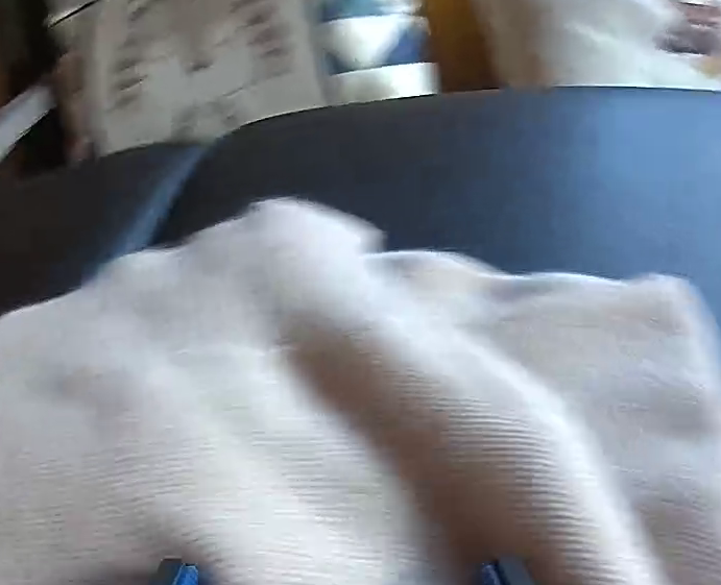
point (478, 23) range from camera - 79.1 cm
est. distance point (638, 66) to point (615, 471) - 65.1 cm
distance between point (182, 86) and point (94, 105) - 13.5 cm
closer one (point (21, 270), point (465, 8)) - Point (21, 270)
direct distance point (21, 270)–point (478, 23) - 66.5 cm
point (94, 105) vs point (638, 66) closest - Point (638, 66)
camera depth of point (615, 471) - 13.6 cm
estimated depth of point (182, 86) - 78.0 cm
